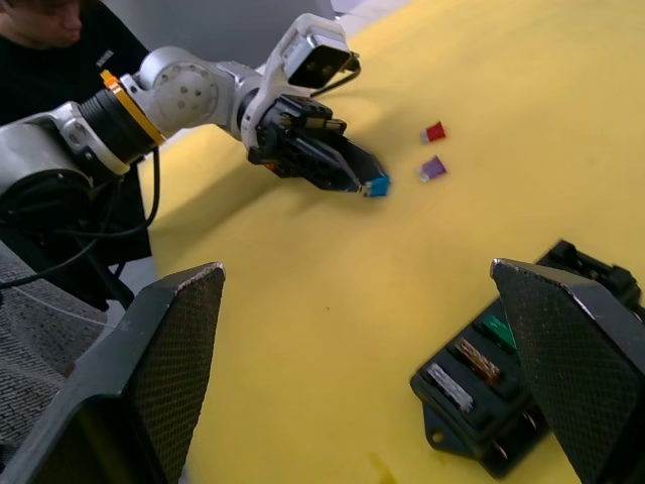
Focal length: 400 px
[request] Are the camera and the spot at (477, 319) separated by more than 7.9 cm?
[reply] yes
[request] Tell me how far into the scene the spot at (313, 216) sits, measured from the camera. Answer in a sentence.
[reply] The spot at (313, 216) appears at a camera distance of 30.3 cm.
[request] Where along the depth axis is the spot at (562, 415), counting from the camera? Answer in a sentence.
[reply] The z-distance from the camera to the spot at (562, 415) is 7.6 cm.
[request] Please compute the straight-line distance between the spot at (244, 235) and the spot at (313, 216). Answer in a sentence.
[reply] A string stretched from the spot at (244, 235) to the spot at (313, 216) would measure 6.2 cm.
[request] Between the spot at (475, 444) and the spot at (244, 235), which is at greater depth? Answer in a sentence.
[reply] Of the spot at (475, 444) and the spot at (244, 235), the one farther from the camera is the spot at (244, 235).
[request] Please tell me the depth of the spot at (473, 351) as seen from the camera. Answer in a sentence.
[reply] From where the picture was taken, the spot at (473, 351) is about 16.1 cm away.
[request] Can you tell how far the spot at (202, 92) is from the camera? Tell me briefly.
[reply] The spot at (202, 92) is at a depth of 32.0 cm.
